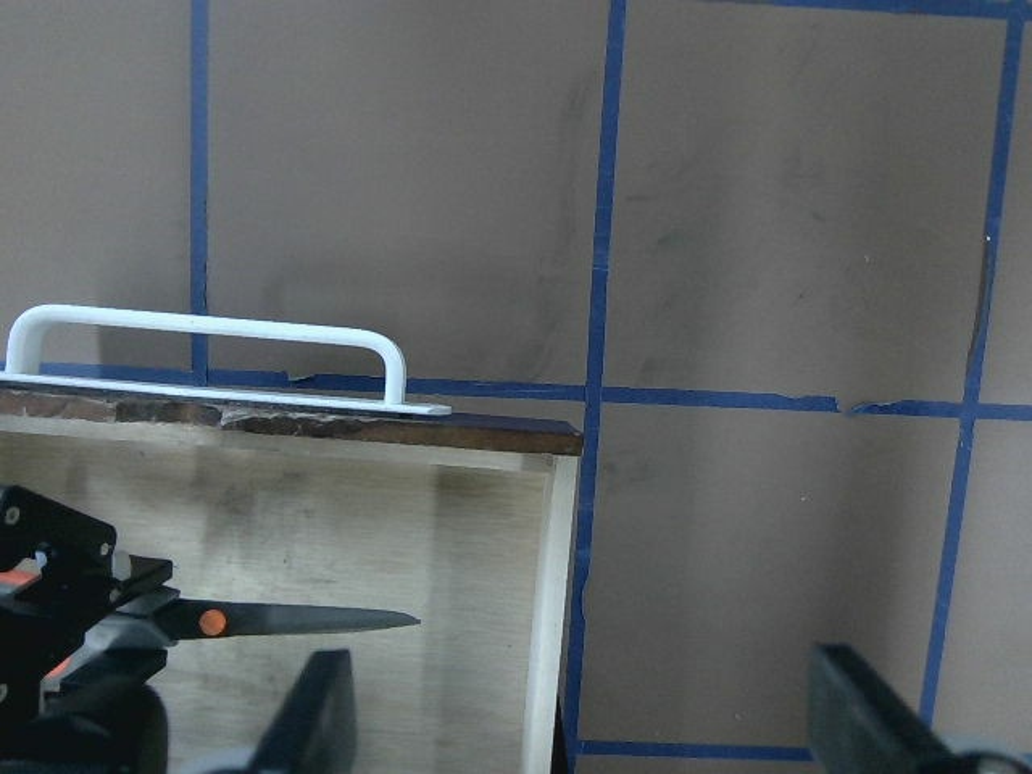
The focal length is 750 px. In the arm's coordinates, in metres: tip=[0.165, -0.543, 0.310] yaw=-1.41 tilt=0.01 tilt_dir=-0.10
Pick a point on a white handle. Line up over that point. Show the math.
White handle: pixel (34, 323)
Where the gripper would land: (548, 497)
Error right in the picture ≈ -0.214 m
Error up in the picture ≈ 0.077 m
Picture right, in the arm's axes = (cos(yaw), sin(yaw)) = (cos(-1.41), sin(-1.41)) = (0.160, -0.987)
Picture up, in the arm's axes = (-sin(yaw), cos(yaw)) = (0.987, 0.160)
Move = error right × picture right + error up × picture up = -0.214 × (0.160, -0.987) + 0.077 × (0.987, 0.160) = (0.042, 0.224) m
New position = tip + move = (0.165, -0.543) + (0.042, 0.224) = (0.207, -0.319) m
Distance to move = √(0.042² + 0.224²) = 0.228 m
Lined up before moving (within 0.02 m)? 0.228 ≥ 0.02, so no
